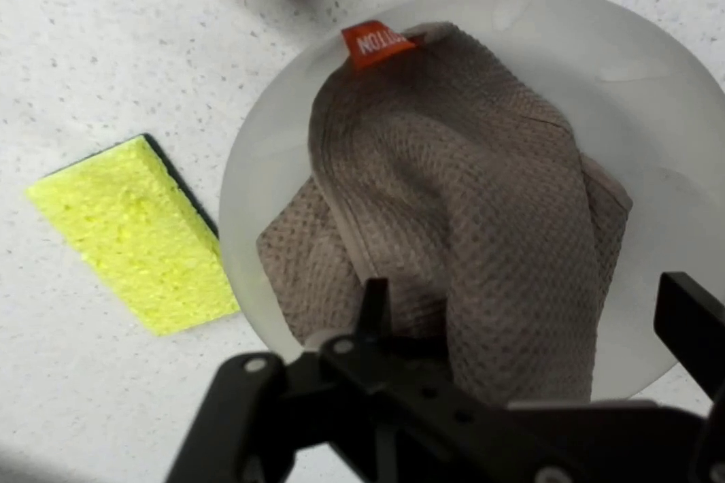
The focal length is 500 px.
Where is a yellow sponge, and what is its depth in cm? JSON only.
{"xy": [137, 235], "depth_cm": 27.3}
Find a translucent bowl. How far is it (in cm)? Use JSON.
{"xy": [698, 156], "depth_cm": 17.6}
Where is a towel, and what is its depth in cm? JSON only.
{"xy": [494, 184], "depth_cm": 16.6}
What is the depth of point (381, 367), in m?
0.105
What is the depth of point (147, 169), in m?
0.253
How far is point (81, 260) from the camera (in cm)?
30.4
